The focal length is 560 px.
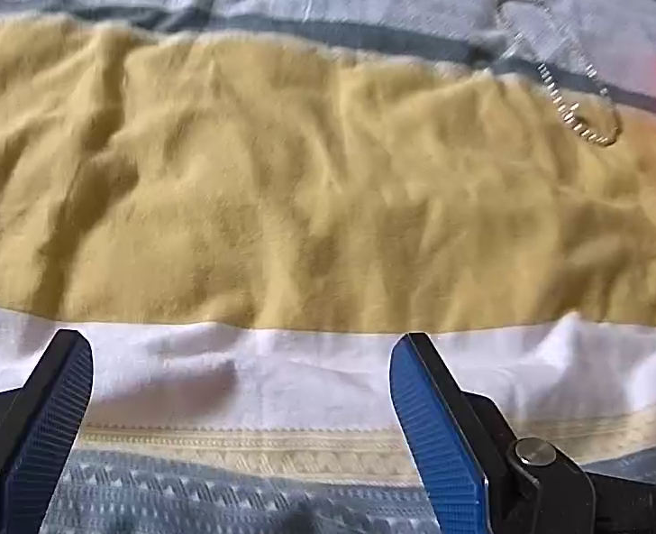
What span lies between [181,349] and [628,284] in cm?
23.1

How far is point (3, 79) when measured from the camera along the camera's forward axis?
9.09 inches

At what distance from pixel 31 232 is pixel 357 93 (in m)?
0.181

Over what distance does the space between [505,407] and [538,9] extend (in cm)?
35.6

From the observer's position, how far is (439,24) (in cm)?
34.6

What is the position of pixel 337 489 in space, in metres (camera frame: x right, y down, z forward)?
(0.005, 0.073, 0.172)

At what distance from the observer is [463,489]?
80mm

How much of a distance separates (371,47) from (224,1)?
3.72 inches

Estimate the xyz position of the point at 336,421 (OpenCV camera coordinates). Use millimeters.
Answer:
(4, 53, 187)

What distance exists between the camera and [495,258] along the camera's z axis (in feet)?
0.807

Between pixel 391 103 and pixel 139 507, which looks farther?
pixel 391 103

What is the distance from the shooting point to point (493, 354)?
22.4 cm

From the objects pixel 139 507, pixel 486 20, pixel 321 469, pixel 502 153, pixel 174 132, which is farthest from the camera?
pixel 486 20

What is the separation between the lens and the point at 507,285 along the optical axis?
0.241m

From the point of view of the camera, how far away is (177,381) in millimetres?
184

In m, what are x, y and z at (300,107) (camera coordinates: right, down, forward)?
(-0.013, -0.080, 0.273)

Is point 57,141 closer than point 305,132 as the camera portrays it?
Yes

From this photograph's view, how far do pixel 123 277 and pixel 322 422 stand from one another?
0.094 m

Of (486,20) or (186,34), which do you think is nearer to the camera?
(186,34)

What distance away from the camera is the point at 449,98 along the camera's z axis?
303mm

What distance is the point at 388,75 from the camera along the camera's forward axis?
1.002 ft

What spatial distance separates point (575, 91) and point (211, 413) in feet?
1.057

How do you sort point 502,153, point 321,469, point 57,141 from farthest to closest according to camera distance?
point 502,153, point 57,141, point 321,469
